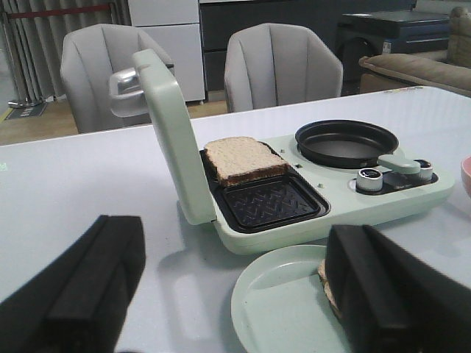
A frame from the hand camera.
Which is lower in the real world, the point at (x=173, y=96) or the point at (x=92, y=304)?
Of the point at (x=173, y=96) and the point at (x=92, y=304), the point at (x=173, y=96) is lower.
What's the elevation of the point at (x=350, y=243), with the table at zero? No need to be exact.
Relative to the table, the height of the point at (x=350, y=243) is 26 cm.
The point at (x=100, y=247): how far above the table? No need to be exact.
Relative to the table, the height of the point at (x=100, y=247) is 27 cm.
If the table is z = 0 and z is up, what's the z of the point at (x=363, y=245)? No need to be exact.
The point at (x=363, y=245) is 26 cm above the table.
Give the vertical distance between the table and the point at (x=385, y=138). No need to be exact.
The point at (x=385, y=138) is 7 cm above the table.
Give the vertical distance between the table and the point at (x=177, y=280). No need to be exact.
Relative to the table, the height of the point at (x=177, y=280) is 0 cm.
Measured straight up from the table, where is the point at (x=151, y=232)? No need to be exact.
Relative to the table, the height of the point at (x=151, y=232) is 0 cm.
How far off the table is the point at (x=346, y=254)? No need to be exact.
The point at (x=346, y=254) is 26 cm above the table.
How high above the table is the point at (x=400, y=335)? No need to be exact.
Measured up from the table, the point at (x=400, y=335) is at 26 cm.
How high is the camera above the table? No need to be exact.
The camera is 33 cm above the table.
